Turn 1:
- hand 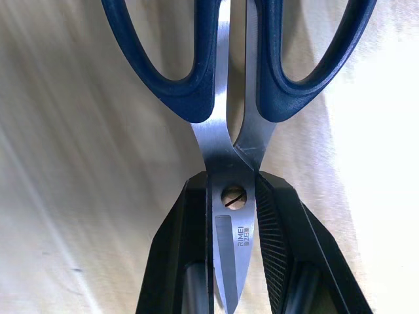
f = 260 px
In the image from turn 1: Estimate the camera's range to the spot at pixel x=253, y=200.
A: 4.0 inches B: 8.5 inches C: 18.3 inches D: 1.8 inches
A
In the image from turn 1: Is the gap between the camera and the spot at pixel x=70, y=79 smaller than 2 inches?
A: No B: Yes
A
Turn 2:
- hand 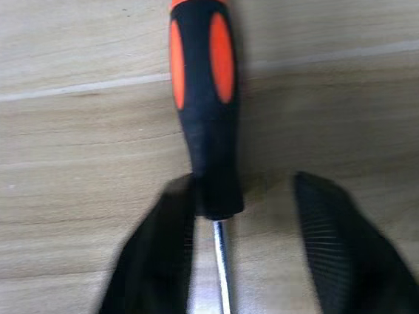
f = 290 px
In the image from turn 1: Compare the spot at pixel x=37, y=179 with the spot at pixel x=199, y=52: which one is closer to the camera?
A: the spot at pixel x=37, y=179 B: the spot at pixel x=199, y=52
B
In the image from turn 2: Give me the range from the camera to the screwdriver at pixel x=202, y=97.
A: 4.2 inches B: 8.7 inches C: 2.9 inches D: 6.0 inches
A
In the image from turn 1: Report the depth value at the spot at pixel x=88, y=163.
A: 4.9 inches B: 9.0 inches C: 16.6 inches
A
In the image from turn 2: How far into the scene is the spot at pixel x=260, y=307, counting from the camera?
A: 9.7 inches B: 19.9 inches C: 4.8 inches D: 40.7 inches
C
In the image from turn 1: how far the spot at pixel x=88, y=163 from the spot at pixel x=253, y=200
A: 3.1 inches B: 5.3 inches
A
